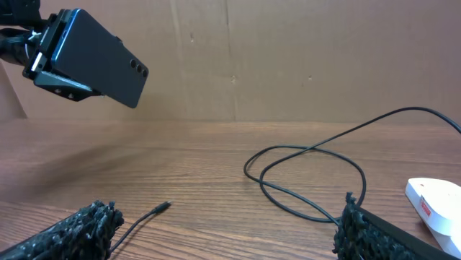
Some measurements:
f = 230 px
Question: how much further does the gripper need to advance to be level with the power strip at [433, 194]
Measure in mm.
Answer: approx. 147 mm

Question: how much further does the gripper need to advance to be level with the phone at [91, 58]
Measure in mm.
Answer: approx. 231 mm

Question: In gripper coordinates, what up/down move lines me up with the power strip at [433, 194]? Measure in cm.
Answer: down by 11.3 cm

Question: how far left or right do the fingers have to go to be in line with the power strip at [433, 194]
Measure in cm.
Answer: right by 24.1 cm

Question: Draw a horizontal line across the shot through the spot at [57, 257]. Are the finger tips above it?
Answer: yes

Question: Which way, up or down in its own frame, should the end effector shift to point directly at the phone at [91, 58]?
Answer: up

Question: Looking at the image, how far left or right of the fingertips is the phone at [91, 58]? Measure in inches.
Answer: left by 6.9 in

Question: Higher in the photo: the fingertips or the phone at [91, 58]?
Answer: the phone at [91, 58]

